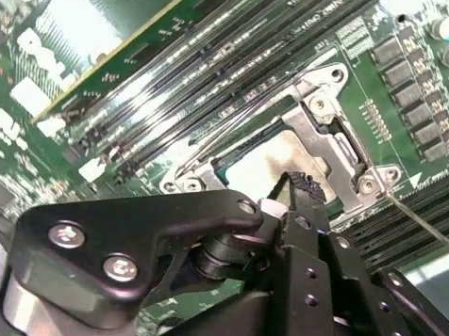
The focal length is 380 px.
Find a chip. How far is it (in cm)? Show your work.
Position in the image: (386, 53)
Endpoints: (374, 59), (399, 44)
Size in pixels = sqrt((399 - 374)^2 + (59 - 44)^2) = 29 px
Actual size: about 1.1 cm
Distance = focal length * actual size / size in pixels = 380 * 1.1 / 29 = 14.4 cm
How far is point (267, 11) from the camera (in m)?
0.14
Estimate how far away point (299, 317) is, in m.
0.07
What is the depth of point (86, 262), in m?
0.07
